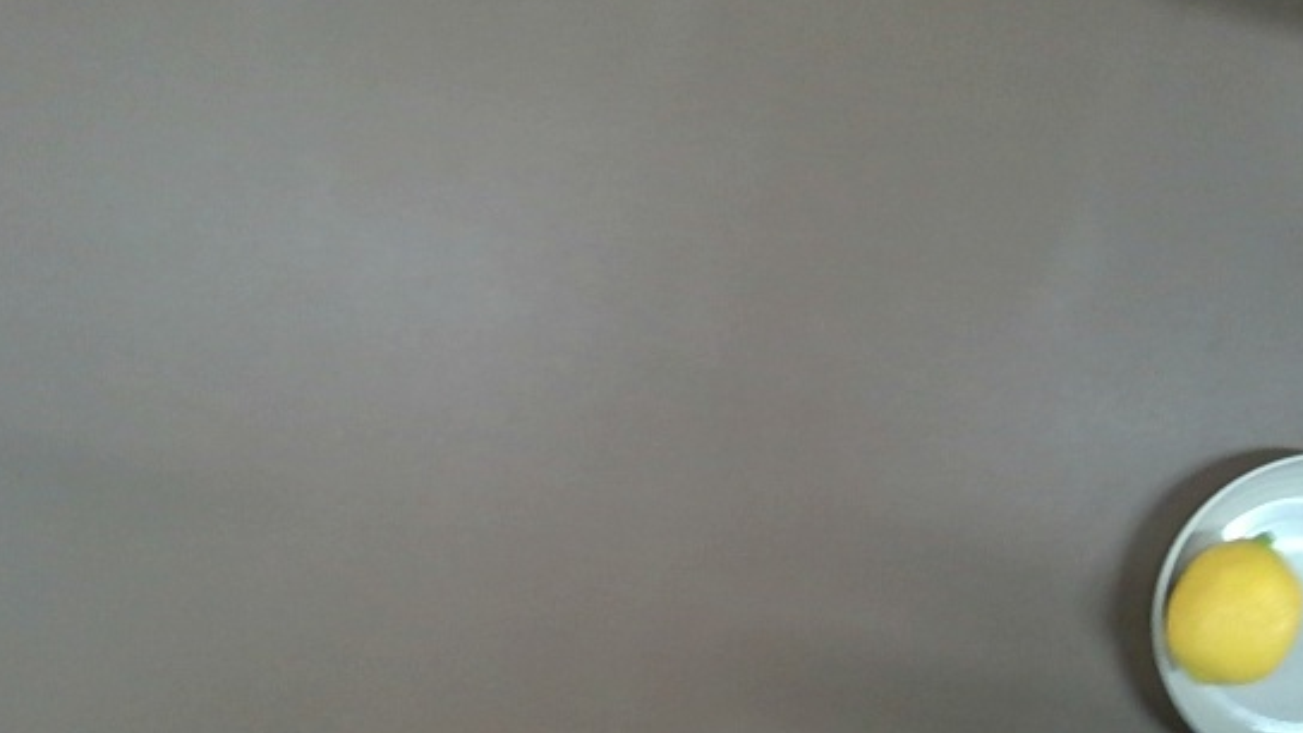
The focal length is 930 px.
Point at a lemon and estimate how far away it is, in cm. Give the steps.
Pixel: (1237, 602)
Opposite edges: (1234, 542), (1234, 683)
Apparent size = 683 - 542 = 141 px
Physical size ≈ 7.9 cm
Distance = focal length · physical size / apparent size = 930 · 7.9 / 141 = 52.1 cm
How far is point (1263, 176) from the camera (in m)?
0.555
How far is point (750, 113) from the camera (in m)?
0.566
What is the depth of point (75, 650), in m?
0.598
